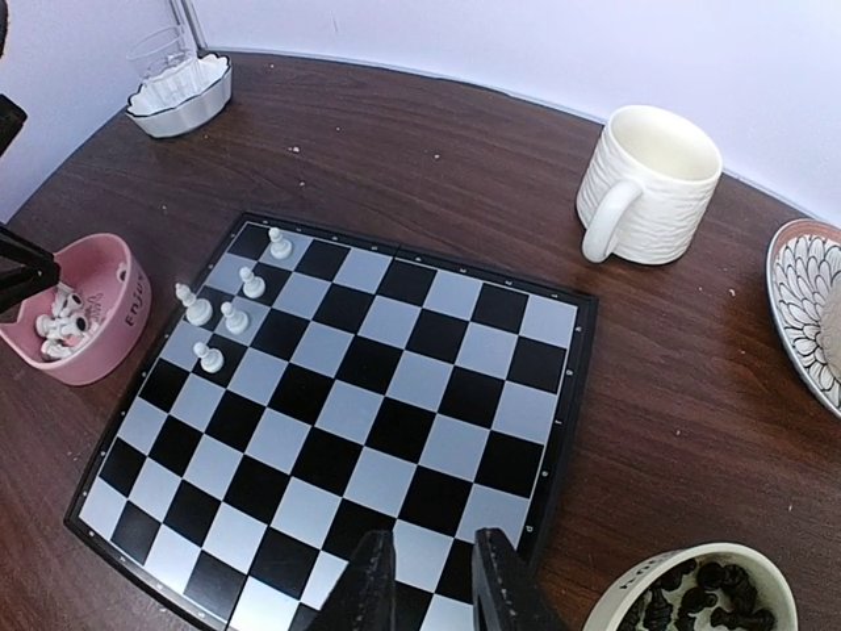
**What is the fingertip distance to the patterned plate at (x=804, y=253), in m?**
About 0.410 meters

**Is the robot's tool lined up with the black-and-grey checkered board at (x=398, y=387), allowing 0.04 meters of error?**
No

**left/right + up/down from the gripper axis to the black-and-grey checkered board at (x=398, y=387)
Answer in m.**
Left: 0.019 meters, down: 0.057 meters

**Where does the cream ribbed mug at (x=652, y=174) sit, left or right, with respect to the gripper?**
Right

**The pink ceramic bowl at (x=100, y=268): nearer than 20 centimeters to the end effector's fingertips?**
No

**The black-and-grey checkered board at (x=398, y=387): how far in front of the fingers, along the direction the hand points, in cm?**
About 15.6 centimeters

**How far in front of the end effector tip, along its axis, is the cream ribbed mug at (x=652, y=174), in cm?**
About 20.3 centimeters

